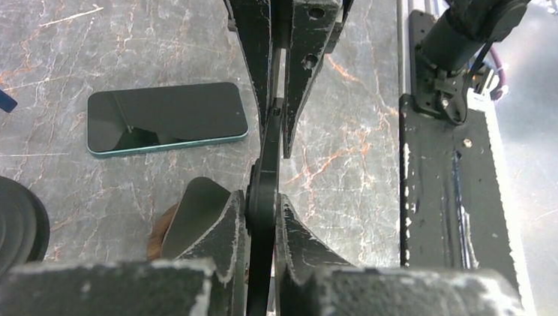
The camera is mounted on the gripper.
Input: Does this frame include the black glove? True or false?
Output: False
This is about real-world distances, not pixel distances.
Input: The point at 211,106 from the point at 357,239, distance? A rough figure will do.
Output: 190 millimetres
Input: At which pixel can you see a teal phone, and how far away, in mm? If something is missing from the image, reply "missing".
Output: 165,117, 308 millimetres
